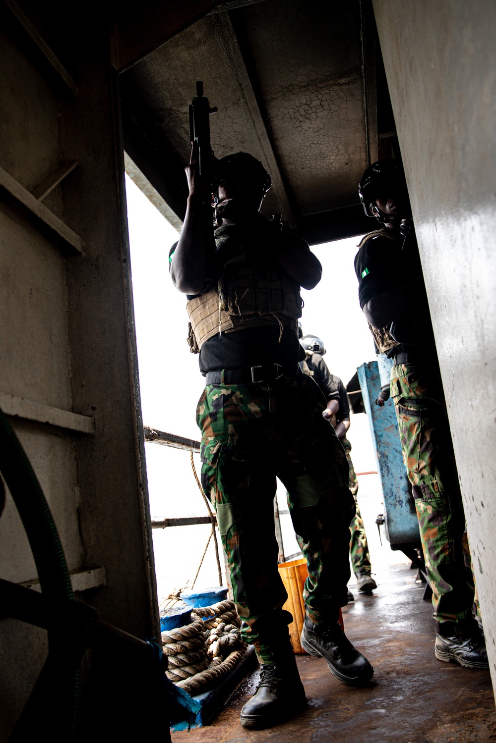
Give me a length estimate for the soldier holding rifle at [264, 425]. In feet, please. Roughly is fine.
7

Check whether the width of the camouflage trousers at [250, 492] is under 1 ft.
no

